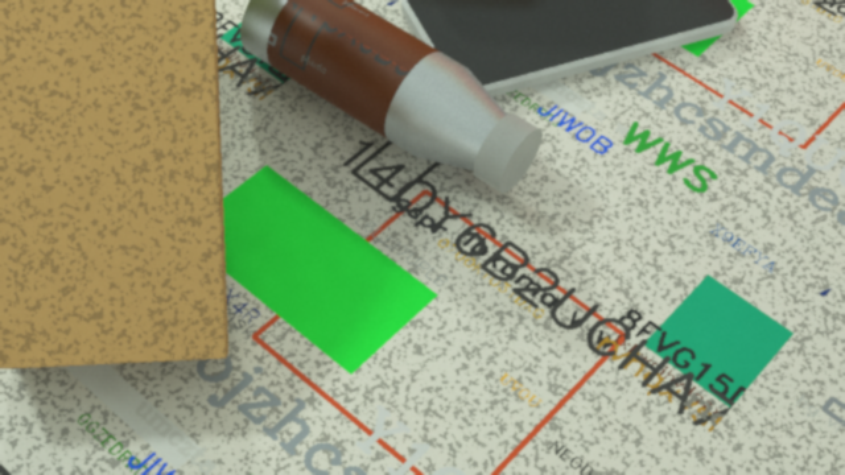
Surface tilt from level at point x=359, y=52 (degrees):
28 degrees
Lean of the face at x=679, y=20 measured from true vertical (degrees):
90 degrees
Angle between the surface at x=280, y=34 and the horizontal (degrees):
59 degrees
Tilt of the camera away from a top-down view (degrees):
37 degrees
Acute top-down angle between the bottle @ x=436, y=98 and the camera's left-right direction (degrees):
37 degrees
